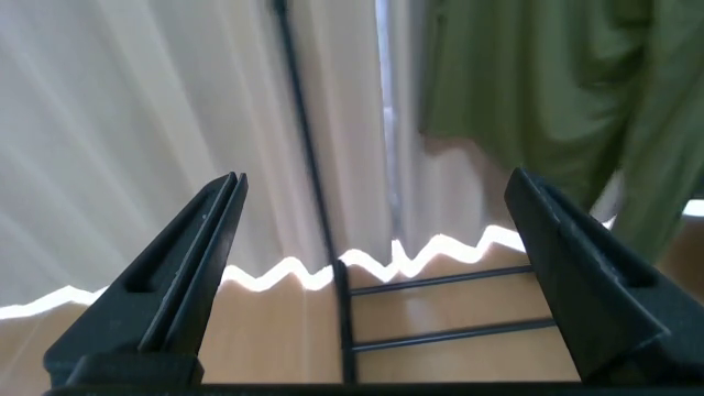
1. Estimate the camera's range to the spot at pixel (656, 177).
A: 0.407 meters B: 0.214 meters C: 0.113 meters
A: 0.407 meters
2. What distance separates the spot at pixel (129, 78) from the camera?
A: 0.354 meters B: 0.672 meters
B: 0.672 meters
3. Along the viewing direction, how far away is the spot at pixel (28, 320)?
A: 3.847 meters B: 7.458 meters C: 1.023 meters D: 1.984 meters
C: 1.023 meters
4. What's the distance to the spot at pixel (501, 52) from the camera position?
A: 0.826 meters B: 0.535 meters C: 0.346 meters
B: 0.535 meters
